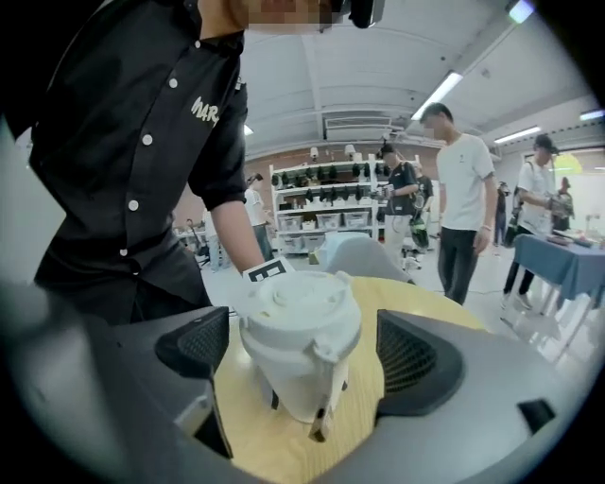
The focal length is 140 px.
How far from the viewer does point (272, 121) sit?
7.109ft

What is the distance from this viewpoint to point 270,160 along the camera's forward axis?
348.8 cm

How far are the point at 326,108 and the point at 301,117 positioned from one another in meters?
0.590

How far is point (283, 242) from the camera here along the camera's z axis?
3183mm

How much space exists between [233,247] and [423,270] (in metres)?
2.676

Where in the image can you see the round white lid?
(301, 305)

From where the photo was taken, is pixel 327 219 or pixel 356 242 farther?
pixel 327 219

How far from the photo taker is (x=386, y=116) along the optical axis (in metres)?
1.982

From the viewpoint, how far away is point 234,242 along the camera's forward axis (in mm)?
330

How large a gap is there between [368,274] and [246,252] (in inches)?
24.72

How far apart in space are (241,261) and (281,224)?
2810mm

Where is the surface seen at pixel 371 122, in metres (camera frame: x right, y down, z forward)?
(1.372, -2.290, 2.162)

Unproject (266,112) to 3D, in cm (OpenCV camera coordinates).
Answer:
(-63.4, -237.8, 210.4)

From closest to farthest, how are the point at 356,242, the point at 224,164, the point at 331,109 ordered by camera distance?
the point at 224,164 < the point at 356,242 < the point at 331,109

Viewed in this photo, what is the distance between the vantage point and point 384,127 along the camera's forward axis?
2187 mm

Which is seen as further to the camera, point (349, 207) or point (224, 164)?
point (349, 207)

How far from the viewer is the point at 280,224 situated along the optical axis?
311.0 centimetres

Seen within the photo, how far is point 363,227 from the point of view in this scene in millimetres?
2627
